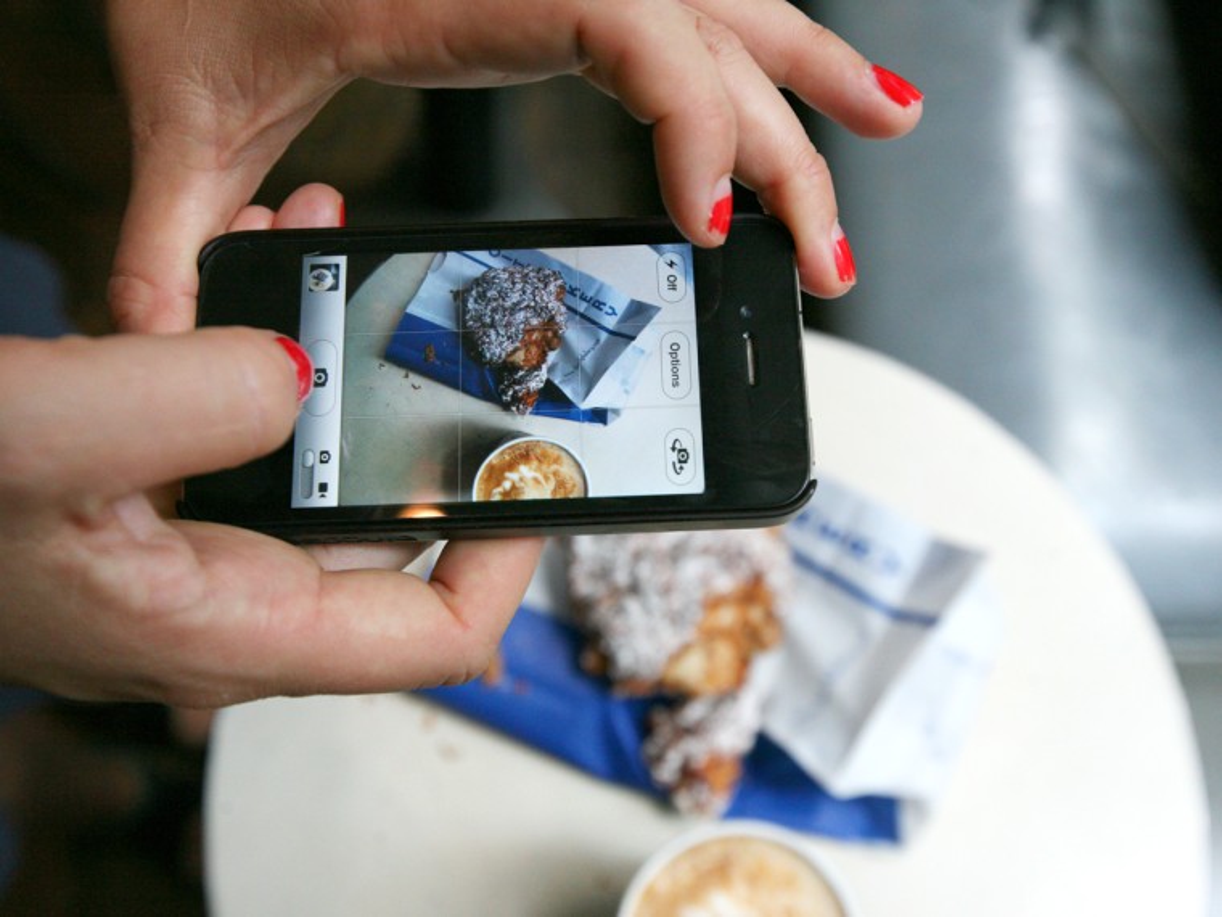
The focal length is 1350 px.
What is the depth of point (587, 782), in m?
0.300
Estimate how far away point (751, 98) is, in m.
0.254
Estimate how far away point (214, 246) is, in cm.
26.2
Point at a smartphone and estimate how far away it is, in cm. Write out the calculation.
Location: (518, 380)
Opposite edges: (200, 322), (803, 380)
Size in pixels = √((803 - 200)² + (380 - 322)²) = 606 px
Real size ≈ 11.4 cm
Depth = focal length × real size / size in pixels = 1350 × 11.4 / 606 = 25.4 cm
